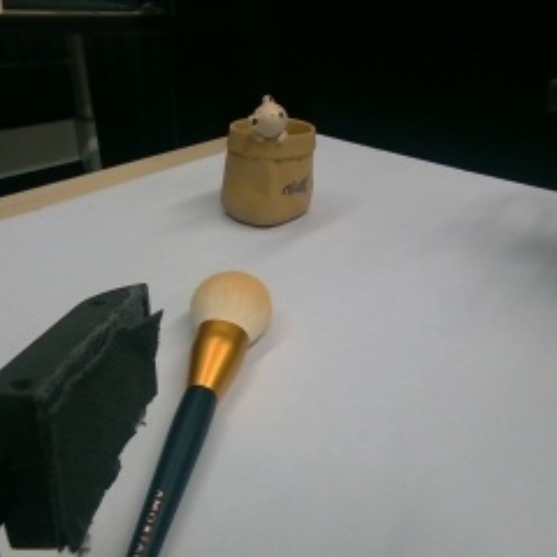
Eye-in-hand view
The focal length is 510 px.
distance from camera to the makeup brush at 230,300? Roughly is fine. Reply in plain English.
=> The camera sees the makeup brush at 230,300 at a depth of 28 centimeters.
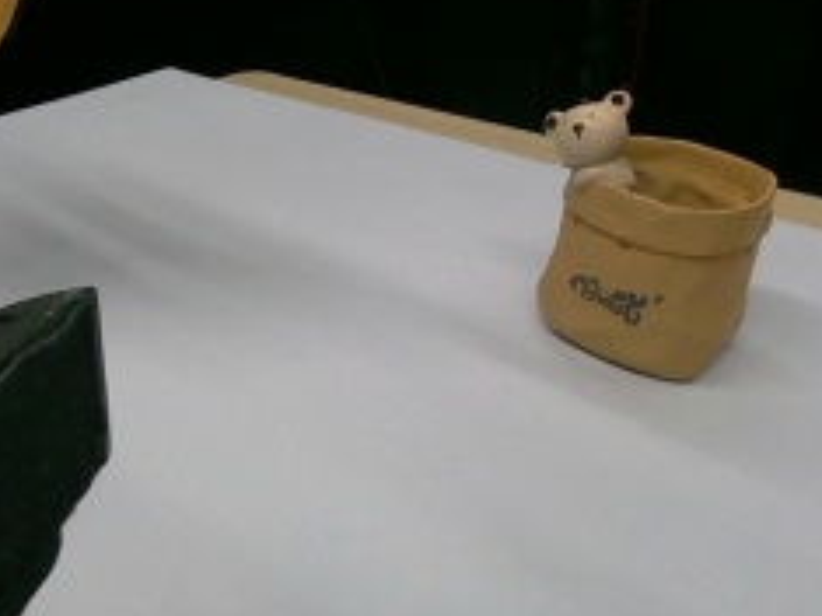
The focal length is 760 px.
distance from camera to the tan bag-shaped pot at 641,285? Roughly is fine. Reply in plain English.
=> The camera sees the tan bag-shaped pot at 641,285 at a depth of 29 centimeters.
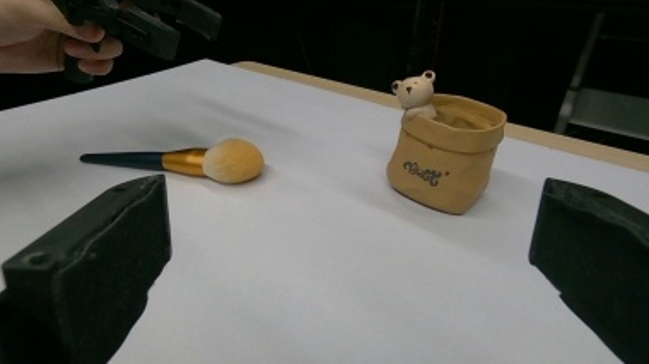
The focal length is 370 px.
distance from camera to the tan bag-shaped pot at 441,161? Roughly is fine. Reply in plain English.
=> The camera sees the tan bag-shaped pot at 441,161 at a depth of 28 centimeters.
